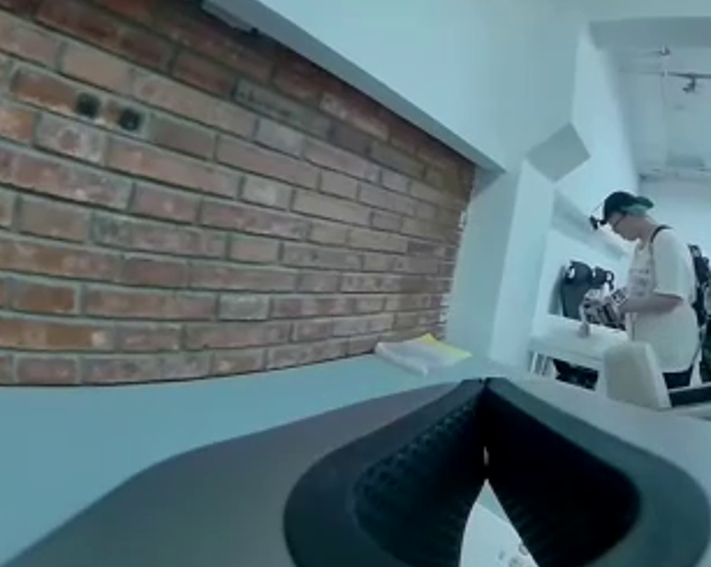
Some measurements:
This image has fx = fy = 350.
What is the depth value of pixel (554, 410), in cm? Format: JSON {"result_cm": 8.5}
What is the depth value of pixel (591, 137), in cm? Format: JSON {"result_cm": 112.4}
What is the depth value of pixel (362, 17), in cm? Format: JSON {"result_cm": 57.6}
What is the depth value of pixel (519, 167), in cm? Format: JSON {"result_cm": 108.5}
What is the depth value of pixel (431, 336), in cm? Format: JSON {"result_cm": 123.2}
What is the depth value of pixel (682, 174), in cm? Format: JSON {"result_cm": 352.7}
